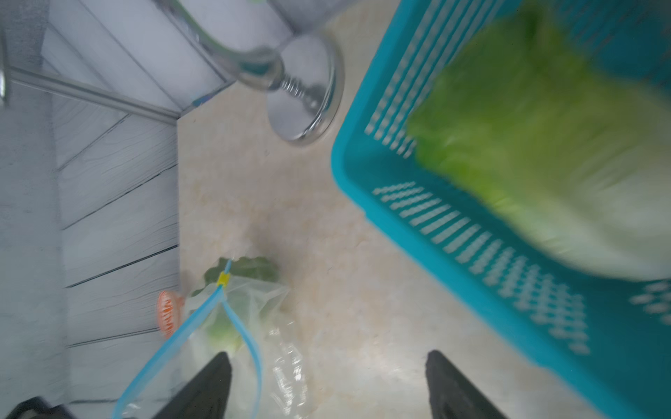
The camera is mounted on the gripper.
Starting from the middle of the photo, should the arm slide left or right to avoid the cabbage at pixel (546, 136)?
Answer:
left
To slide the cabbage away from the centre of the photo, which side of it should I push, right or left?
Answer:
left
